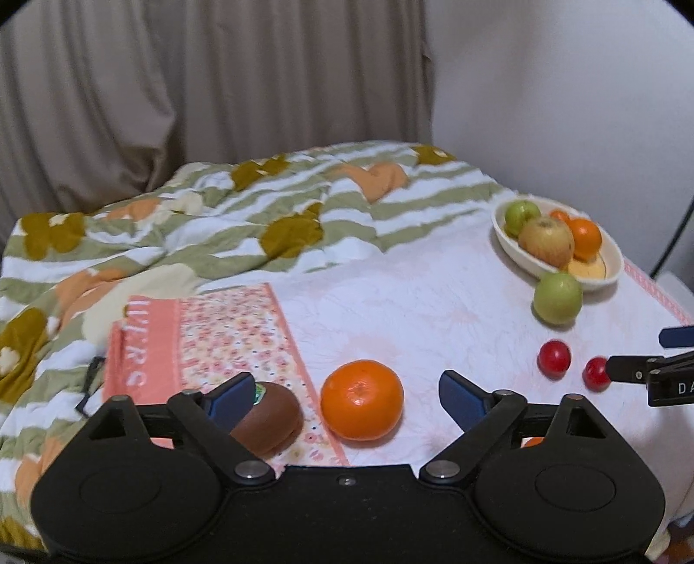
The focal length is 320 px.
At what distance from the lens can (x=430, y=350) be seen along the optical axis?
0.277 metres

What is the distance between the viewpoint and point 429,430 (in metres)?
0.223

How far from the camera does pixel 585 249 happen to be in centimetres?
33.7

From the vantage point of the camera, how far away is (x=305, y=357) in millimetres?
278

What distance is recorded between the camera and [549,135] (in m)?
0.805

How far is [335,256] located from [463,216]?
330mm

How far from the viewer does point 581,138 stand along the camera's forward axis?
69.7 centimetres

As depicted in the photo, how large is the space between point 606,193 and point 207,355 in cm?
106.2

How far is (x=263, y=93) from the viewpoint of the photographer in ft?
3.598

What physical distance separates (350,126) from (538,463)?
5.082 feet

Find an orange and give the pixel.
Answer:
(362, 399)

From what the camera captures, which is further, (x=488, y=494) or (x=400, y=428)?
(x=400, y=428)

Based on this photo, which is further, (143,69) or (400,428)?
(143,69)

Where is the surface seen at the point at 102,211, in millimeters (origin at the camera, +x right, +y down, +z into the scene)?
(-896, -331, 896)

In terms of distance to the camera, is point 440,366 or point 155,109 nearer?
point 440,366

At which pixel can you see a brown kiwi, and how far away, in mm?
[271,419], 204 mm

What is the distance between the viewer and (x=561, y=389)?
0.768 feet

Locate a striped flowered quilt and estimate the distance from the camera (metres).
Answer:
(217, 226), 0.756 metres

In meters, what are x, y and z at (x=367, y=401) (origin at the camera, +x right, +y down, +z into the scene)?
(0.012, 0.064, 0.202)

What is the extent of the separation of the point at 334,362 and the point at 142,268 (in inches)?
26.03
